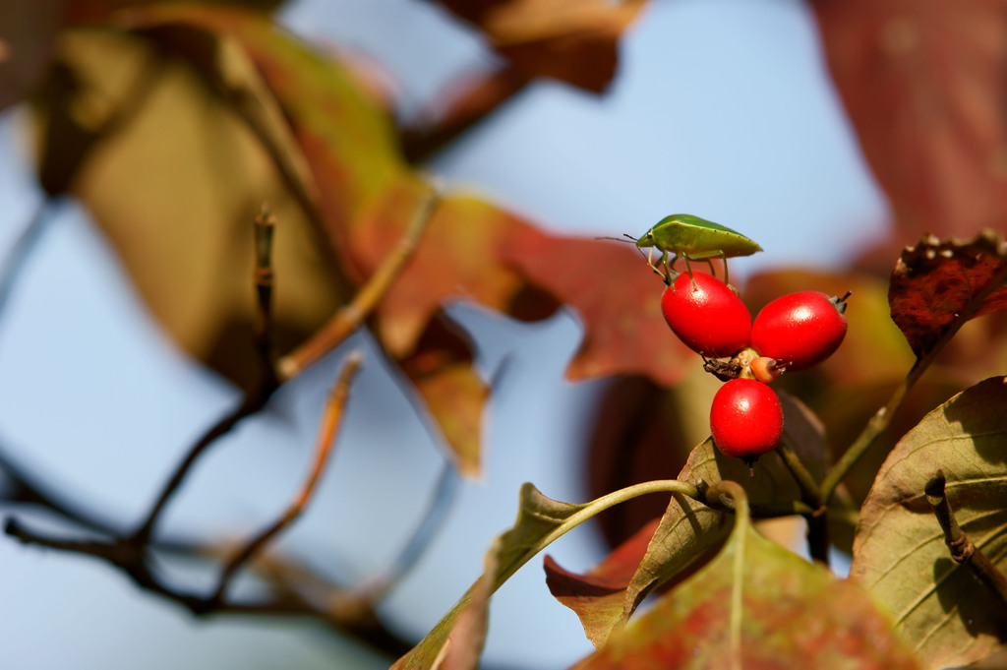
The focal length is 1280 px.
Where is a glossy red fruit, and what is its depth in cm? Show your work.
Location: (799, 329)
Endpoints: (751, 342), (845, 317)
Apparent span = √((845 − 751)² + (342 − 317)²) = 97 px
Real span ≈ 1.1 cm
Depth = focal length × real span / apparent span = 1280 × 1.1 / 97 = 14.5 cm
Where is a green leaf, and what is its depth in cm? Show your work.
Location: (755, 618)
Endpoints: (574, 666), (879, 615)
Apparent span = √((879 − 574)² + (666 − 615)²) = 309 px
Real span ≈ 3.2 cm
Depth = focal length × real span / apparent span = 1280 × 3.2 / 309 = 13.3 cm
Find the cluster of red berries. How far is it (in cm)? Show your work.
Location: (751, 351)
Endpoints: (715, 277), (771, 449)
Apparent span = √((771 − 715)² + (449 − 277)²) = 181 px
Real span ≈ 2.0 cm
Depth = focal length × real span / apparent span = 1280 × 2.0 / 181 = 14.1 cm
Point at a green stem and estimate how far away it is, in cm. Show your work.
Location: (596, 510)
Endpoints: (494, 584), (686, 482)
Apparent span = √((686 − 494)² + (584 − 482)²) = 217 px
Real span ≈ 2.5 cm
Depth = focal length × real span / apparent span = 1280 × 2.5 / 217 = 14.7 cm
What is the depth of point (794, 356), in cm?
14.5
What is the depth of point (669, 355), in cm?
20.7
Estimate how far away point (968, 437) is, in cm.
14.7
